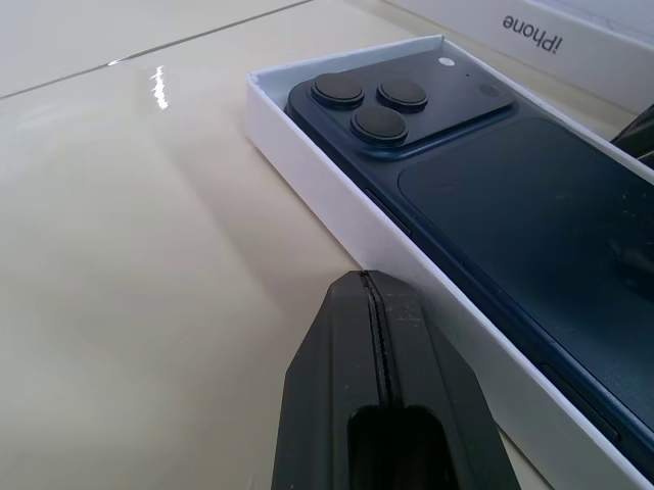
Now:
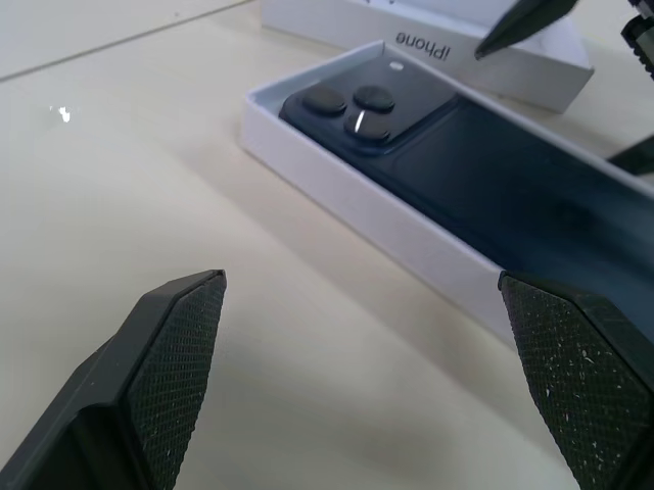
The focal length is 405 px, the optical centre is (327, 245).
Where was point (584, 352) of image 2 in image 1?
on the gripper
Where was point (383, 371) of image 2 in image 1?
hidden
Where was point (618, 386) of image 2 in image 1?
on the gripper
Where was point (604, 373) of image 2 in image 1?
on the gripper
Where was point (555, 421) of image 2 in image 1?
on the gripper
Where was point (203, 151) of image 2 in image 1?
hidden
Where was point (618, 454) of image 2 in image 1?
on the gripper
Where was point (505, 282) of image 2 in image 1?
on the gripper
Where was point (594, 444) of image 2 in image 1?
on the gripper
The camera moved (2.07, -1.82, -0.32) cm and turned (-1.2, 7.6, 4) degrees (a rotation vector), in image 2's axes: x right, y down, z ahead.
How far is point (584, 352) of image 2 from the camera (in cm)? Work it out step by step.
Same point in image 1: it moves with the camera, so can't triangulate
Depth by eye ≈ 6.9 cm
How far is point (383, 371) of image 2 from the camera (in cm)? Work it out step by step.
Same point in image 1: hidden, so can't triangulate
Depth by eye ≈ 11.1 cm
